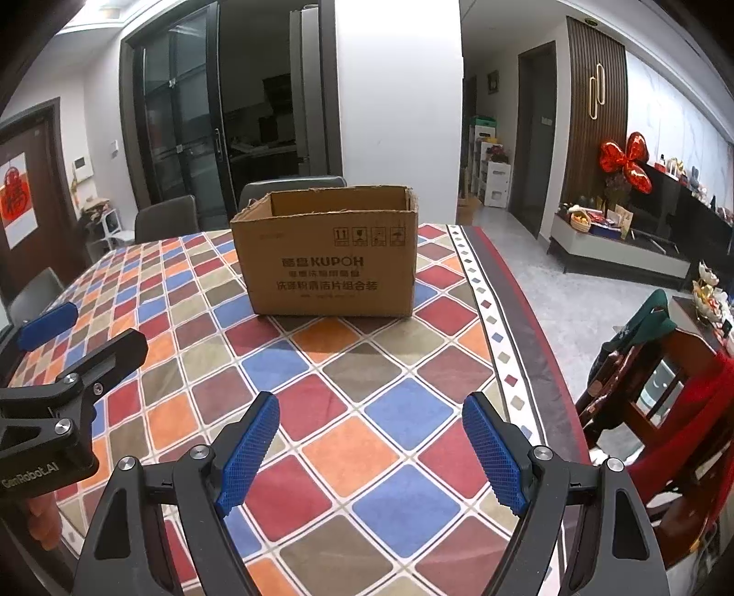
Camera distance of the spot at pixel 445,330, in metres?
I'd say 0.365 m.
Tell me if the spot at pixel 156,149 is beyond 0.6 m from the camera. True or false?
True
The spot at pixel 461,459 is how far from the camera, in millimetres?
It's about 227 mm away.
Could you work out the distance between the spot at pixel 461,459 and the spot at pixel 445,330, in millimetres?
It comes to 179 mm.
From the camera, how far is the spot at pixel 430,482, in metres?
The spot at pixel 430,482 sits about 0.212 m away.
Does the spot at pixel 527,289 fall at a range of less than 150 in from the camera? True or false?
True
